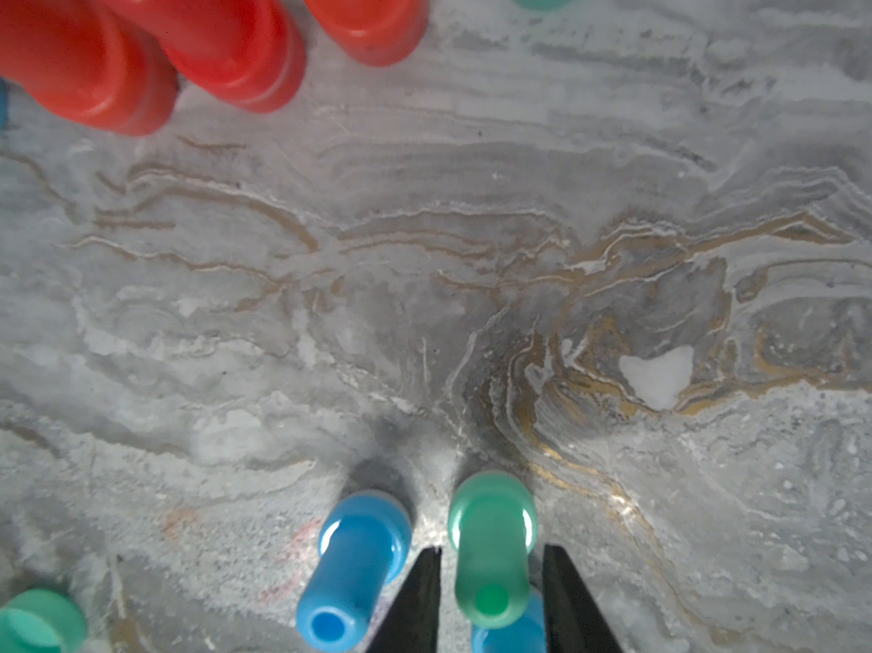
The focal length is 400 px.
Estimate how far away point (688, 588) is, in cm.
13.1
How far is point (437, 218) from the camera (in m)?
0.11
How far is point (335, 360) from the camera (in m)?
0.12
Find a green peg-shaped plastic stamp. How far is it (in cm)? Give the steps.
Position in the image: (491, 509)
Opposite edges: (458, 552), (533, 546)
Span in pixels = sqrt((533 - 458)^2 + (552 - 546)^2) = 75 px
True span ≈ 1.9 cm
Distance = focal length * true span / span in pixels = 400 * 1.9 / 75 = 10.1 cm
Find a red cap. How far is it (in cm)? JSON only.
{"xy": [377, 30], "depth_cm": 8.6}
